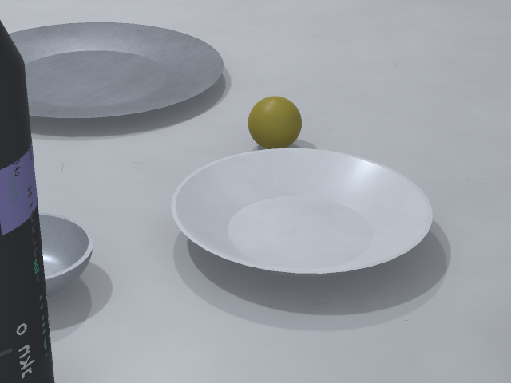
> Measure the plate seen at <301, 211> to the ball seen at <275, 123>, straight line. A rough figure will do.
4 in
> Which is farther away in this picture, the spot at <247, 267> or the ball seen at <275, 123>?
the ball seen at <275, 123>
> The spot at <1, 369> is how far from the camera? A rough figure will do.
18 in
> Work out how far the plate seen at <301, 211> is from the camera's viewpoint. A rough figure will do.
27 in
> From the spot at <389, 286>, how far is the spot at <207, 76>? A rough figure will do.
14 in
> How far off is the spot at <286, 250> from the spot at <43, 32>? A rough figure will do.
18 in
> Check: the spot at <43, 32> nearer than 20 in to camera? Yes or no?
no
